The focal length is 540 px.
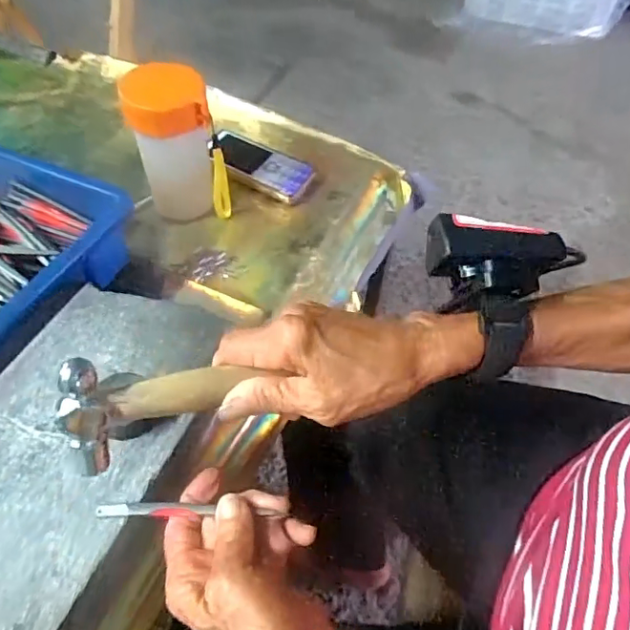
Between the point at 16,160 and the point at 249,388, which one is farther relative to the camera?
the point at 16,160

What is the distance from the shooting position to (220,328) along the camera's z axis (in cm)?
38.9

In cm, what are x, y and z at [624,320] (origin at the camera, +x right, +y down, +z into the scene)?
(17.1, 0.3, 29.7)

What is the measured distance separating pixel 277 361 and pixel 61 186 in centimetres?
31.0

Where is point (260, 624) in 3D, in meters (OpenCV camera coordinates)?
(-0.025, 0.141, 0.244)

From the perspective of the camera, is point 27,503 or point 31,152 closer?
point 27,503

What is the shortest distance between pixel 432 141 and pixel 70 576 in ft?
4.676

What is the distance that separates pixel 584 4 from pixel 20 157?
207.4 centimetres

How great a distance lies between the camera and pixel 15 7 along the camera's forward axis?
1114mm

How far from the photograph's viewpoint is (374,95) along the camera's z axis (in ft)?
5.122

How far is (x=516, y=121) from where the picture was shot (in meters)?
1.729

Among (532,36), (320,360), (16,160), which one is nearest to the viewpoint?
(320,360)

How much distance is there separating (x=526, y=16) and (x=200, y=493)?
7.065 ft

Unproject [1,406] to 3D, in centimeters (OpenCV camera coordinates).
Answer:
(-20.2, 5.9, 34.6)

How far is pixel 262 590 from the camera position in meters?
0.255

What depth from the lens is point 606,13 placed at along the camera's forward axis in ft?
6.154

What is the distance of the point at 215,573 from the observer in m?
0.260

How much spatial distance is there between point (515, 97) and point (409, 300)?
40.49 inches

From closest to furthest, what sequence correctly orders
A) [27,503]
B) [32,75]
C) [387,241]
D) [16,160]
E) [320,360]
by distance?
[320,360] → [27,503] → [16,160] → [387,241] → [32,75]

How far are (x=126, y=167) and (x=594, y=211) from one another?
4.233 ft

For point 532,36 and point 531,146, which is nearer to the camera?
point 531,146

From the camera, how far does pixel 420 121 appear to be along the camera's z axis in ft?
5.020

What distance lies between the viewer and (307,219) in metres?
0.545
